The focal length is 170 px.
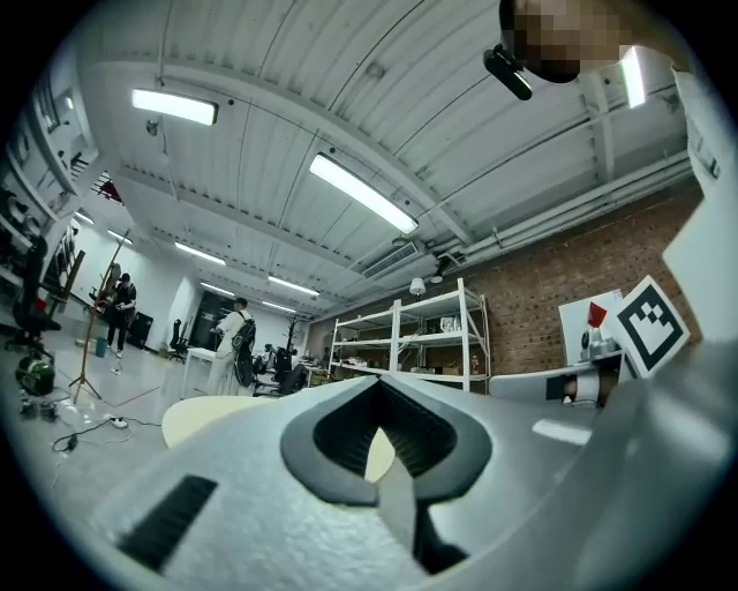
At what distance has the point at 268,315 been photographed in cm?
505.0

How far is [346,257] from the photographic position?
322.9 cm

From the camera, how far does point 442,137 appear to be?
3.963ft

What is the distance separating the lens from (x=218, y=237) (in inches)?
110.54

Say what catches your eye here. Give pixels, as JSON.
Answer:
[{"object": "table", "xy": [201, 418]}]

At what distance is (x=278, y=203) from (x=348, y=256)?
1503 mm

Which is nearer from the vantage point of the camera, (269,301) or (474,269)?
(474,269)

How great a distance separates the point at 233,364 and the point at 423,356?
2.727 metres

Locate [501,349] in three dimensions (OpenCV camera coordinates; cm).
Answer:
(149.0, 63.6, 172.1)

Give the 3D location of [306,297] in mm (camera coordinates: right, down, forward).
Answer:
(-2081, 77, 5202)

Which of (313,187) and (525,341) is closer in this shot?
(525,341)

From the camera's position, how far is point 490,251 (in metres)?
1.918

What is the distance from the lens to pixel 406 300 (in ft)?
10.582

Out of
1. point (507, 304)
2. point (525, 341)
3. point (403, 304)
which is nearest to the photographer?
point (525, 341)

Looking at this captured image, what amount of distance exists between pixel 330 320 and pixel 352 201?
410.1 cm

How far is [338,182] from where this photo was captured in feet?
4.571

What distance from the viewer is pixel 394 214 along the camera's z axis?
1.671 meters

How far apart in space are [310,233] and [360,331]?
250.4 centimetres
